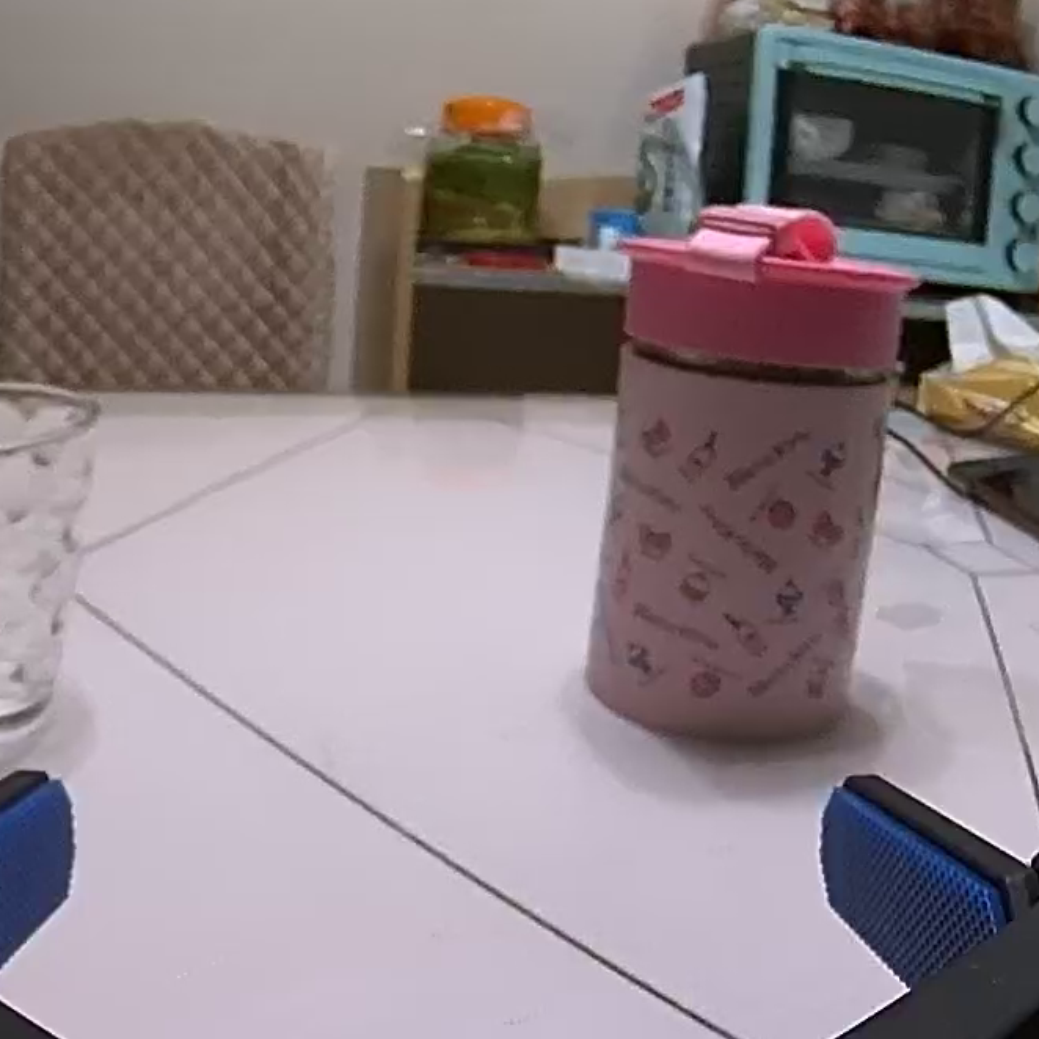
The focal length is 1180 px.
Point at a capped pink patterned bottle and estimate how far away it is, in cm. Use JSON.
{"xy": [743, 479], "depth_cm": 30.8}
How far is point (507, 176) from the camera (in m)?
1.364
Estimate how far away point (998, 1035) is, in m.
0.069
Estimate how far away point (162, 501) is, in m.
0.527
